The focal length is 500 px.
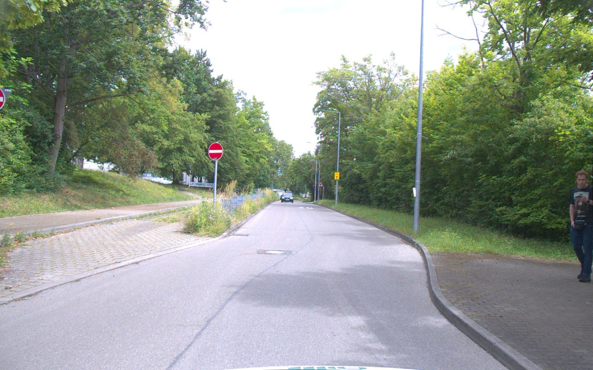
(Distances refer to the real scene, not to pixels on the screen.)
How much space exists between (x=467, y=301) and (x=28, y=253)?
26.4 ft

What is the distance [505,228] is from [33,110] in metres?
18.0

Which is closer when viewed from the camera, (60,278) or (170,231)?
(60,278)

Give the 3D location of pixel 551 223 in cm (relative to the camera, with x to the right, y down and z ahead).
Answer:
(669, 106, 1337)

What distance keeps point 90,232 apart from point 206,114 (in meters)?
55.5

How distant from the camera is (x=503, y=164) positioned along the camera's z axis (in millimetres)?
15325

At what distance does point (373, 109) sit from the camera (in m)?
45.1

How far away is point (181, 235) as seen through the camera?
14.8m

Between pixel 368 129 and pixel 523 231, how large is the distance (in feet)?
77.5

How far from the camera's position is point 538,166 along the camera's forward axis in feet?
45.3

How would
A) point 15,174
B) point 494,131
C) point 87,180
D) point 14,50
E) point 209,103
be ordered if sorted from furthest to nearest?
1. point 209,103
2. point 87,180
3. point 15,174
4. point 494,131
5. point 14,50

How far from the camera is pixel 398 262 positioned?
10660mm

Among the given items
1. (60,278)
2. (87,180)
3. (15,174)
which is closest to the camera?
(60,278)

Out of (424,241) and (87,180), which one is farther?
(87,180)

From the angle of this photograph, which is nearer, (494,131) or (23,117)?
(494,131)

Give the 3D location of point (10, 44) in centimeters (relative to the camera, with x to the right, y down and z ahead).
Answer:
(-403, -182, 691)

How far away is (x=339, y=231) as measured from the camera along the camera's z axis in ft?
59.9

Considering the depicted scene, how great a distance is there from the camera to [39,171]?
63.1 feet

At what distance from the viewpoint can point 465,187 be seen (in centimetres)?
1958

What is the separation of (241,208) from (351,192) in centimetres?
2431

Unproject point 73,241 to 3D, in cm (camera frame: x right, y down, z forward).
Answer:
(-532, 133, 1165)

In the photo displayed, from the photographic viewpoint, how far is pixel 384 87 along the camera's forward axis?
43.2 m

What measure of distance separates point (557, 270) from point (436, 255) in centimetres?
243
